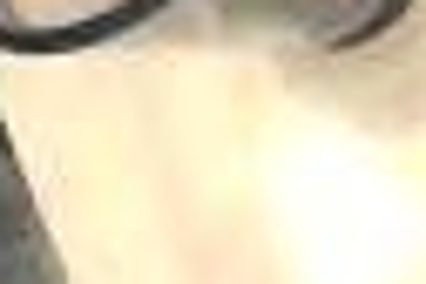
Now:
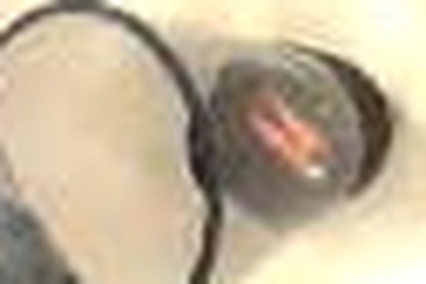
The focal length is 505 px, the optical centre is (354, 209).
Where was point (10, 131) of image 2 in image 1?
out of view
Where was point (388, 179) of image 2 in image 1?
[399, 35]
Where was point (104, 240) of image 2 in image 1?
out of view
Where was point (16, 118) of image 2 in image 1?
out of view
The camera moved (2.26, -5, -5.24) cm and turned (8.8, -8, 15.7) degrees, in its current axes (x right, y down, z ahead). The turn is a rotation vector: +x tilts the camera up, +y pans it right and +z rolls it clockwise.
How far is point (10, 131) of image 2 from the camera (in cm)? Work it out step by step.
Same point in image 1: out of view, so can't triangulate
Estimated depth ~ 17.3 cm
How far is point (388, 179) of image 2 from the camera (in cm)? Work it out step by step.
Same point in image 1: (399, 35)
Lens distortion: too large to triangulate
Estimated depth ~ 38.6 cm
